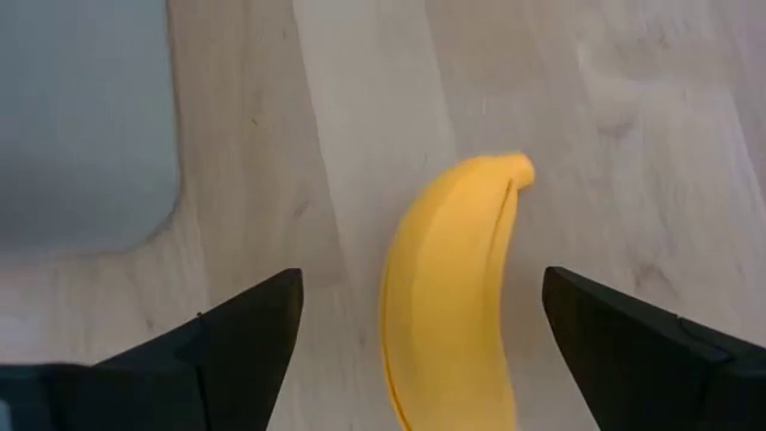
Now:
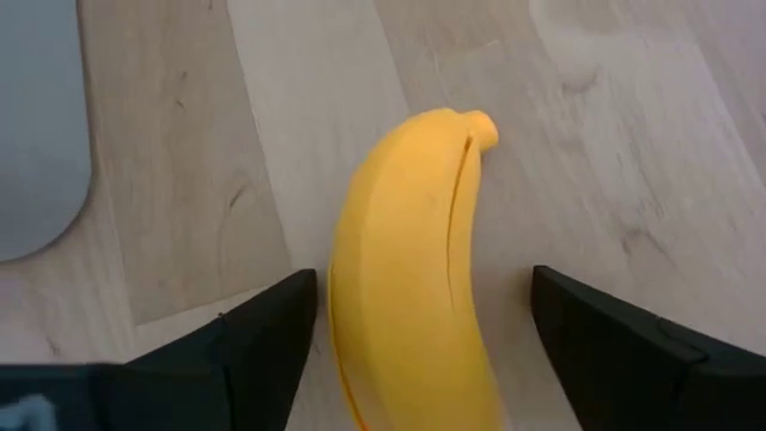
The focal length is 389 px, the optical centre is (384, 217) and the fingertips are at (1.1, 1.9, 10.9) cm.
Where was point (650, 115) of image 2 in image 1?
[676, 163]
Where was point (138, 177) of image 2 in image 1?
[217, 185]
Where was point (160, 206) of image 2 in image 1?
[236, 213]
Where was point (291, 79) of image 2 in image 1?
[353, 106]
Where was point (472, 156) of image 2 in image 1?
[511, 197]
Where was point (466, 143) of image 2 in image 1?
[507, 186]
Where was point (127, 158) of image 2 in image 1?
[208, 170]
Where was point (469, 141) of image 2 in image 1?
[510, 184]
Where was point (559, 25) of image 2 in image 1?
[602, 72]
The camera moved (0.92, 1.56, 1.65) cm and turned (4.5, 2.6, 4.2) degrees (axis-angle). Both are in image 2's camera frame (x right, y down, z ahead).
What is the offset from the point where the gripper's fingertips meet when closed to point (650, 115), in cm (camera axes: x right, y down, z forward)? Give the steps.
In image 1: (676, 163)
Lens distortion: small
With the camera's turn undone = (676, 163) rotated by (-4.5, -2.6, -4.2) degrees = (643, 175)
Parallax in y = 175 - 115 = 60 px
Pixels from centre = 175 - 217 = -42 px
Depth = (focal length * move down - pixels from centre * move ahead) / parallax = (389 * 1.56 - (-42) * 1.65) / 60 = (606.84 - (-69.3)) / 60 = 676.14 / 60 = 11.3 cm
Right of the camera = (x - centre x) * depth / focal length = (650 - 384) * 11.3 / 389 = 7.7 cm
Down from the camera = (y - centre y) * depth / focal length = (115 - 217) * 11.3 / 389 = -3.0 cm
From the fingertips = (right, down, depth) - fingertips = (7.7, -3.0, 11.3) - (1.1, 1.9, 10.9) = (6.6, -4.9, 0.4) cm
If I closed now, would that point be between the fingertips? no
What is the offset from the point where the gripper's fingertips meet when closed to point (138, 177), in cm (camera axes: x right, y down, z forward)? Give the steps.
In image 1: (217, 185)
Lens distortion: small
With the camera's turn undone = (217, 185) rotated by (-4.5, -2.6, -4.2) degrees = (195, 228)
Parallax in x = 195 - 138 = 57 px
Pixels from centre = 195 - 384 = -189 px
Depth = (focal length * move right - pixels from centre * move ahead) / parallax = (389 * 0.92 - (-189) * 1.65) / 57 = (357.88 - (-311.85)) / 57 = 669.73 / 57 = 11.7 cm
Right of the camera = (x - centre x) * depth / focal length = (138 - 384) * 11.7 / 389 = -7.4 cm
Down from the camera = (y - centre y) * depth / focal length = (177 - 217) * 11.7 / 389 = -1.2 cm
From the fingertips = (right, down, depth) - fingertips = (-7.4, -1.2, 11.7) - (1.1, 1.9, 10.9) = (-8.5, -3.1, 0.8) cm
If I closed now, would that point be between the fingertips? no
